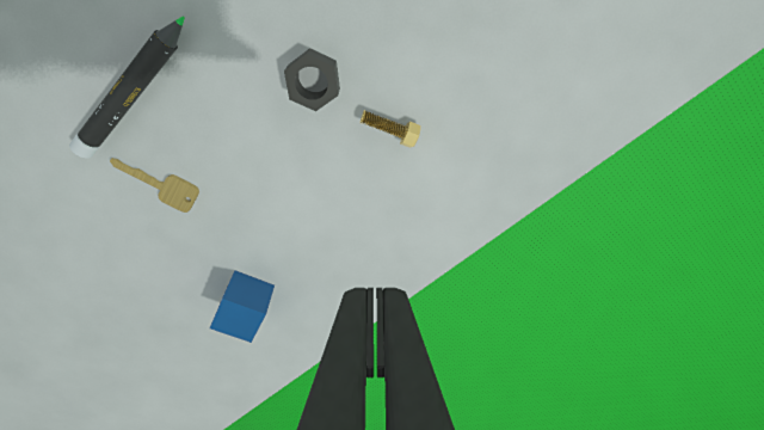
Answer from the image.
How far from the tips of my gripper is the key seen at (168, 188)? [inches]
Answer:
roughly 7.9 in
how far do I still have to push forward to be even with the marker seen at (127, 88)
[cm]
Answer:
roughly 14.2 cm
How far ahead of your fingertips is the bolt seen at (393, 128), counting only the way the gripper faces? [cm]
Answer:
roughly 14.2 cm
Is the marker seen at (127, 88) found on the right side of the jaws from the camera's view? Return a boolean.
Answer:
false
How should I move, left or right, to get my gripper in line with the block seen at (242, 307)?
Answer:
left
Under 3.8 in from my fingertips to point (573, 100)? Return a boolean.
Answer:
false
